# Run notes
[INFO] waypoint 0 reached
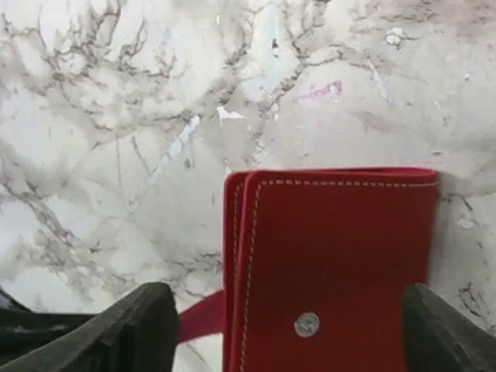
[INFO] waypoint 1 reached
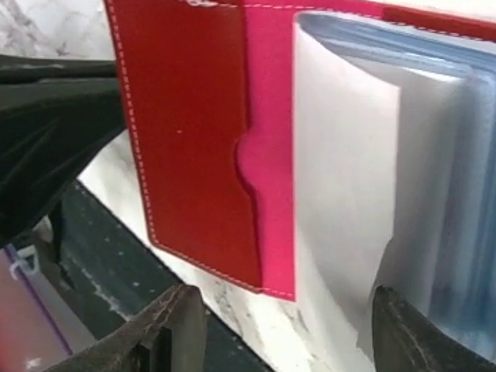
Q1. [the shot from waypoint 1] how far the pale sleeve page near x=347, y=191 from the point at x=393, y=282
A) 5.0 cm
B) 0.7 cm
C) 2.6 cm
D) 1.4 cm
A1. C

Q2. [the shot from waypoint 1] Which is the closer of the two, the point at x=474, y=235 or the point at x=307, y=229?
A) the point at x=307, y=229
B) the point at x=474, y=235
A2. B

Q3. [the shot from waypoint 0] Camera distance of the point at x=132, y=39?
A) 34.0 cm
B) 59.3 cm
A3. A

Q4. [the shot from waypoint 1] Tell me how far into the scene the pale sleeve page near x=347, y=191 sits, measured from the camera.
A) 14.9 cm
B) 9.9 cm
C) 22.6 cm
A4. A

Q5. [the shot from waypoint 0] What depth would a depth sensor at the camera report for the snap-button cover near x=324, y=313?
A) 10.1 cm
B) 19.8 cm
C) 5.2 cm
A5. B

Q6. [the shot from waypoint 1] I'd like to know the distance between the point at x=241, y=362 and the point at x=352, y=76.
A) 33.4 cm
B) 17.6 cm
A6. B

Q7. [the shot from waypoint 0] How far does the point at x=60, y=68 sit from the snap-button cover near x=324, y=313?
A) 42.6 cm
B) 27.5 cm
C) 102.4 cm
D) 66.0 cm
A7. B

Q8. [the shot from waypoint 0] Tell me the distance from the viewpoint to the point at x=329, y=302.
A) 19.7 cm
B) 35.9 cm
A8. A

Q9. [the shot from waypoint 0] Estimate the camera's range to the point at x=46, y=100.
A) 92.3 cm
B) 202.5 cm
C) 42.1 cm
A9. C

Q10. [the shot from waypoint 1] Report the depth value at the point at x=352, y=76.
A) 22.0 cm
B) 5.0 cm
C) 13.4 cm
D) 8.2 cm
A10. C

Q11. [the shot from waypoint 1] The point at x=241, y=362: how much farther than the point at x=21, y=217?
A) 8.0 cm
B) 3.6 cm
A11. B

